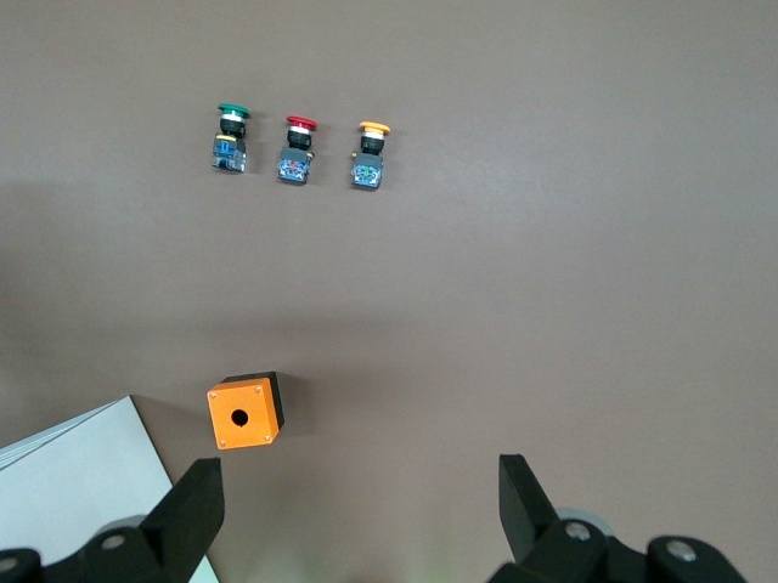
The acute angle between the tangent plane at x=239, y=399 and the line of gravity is 87 deg.
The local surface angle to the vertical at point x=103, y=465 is 4 deg.
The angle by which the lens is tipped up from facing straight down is 7 deg.
